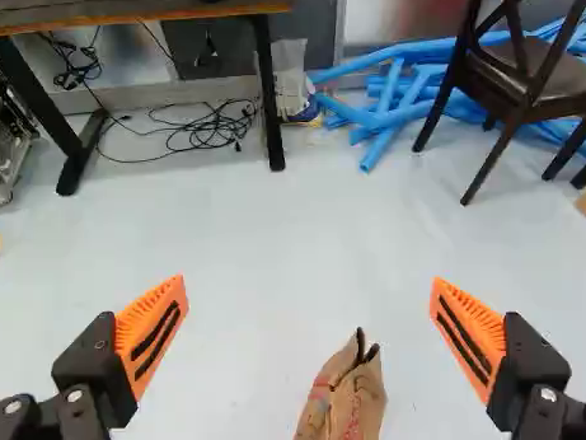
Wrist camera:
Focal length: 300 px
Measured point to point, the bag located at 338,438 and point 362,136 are one hundred twenty-two centimetres apart.
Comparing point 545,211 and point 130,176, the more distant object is point 130,176.
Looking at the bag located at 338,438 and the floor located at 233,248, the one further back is the floor.
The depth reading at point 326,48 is one hundred sixty-one centimetres.
